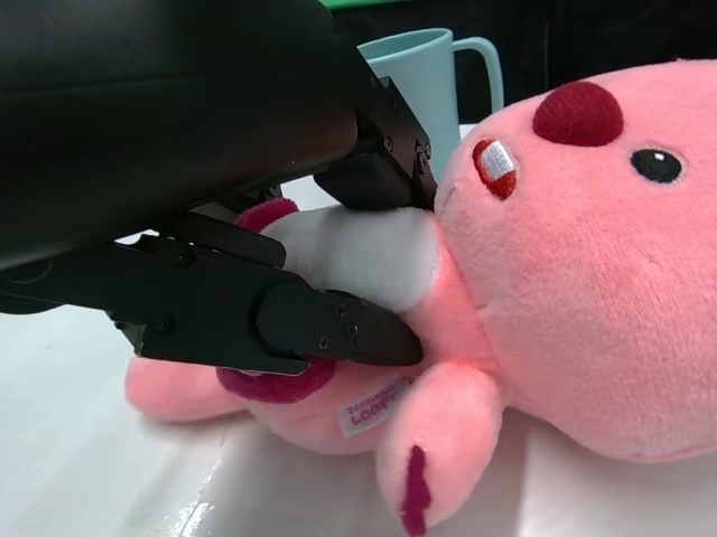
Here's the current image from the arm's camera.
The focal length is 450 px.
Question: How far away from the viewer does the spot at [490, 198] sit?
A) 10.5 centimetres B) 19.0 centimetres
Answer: A) 10.5 centimetres

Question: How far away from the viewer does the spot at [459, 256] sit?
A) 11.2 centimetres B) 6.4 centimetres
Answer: A) 11.2 centimetres

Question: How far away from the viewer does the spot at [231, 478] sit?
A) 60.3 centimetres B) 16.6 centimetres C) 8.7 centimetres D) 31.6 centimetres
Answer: B) 16.6 centimetres

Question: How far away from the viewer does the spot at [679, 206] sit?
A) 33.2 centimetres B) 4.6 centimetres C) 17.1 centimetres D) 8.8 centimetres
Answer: D) 8.8 centimetres

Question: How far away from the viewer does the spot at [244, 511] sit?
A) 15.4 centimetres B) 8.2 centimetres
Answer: A) 15.4 centimetres

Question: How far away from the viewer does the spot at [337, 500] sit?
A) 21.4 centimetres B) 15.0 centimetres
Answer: B) 15.0 centimetres

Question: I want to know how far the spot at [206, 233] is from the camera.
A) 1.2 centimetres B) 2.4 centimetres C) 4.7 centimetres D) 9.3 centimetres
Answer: D) 9.3 centimetres

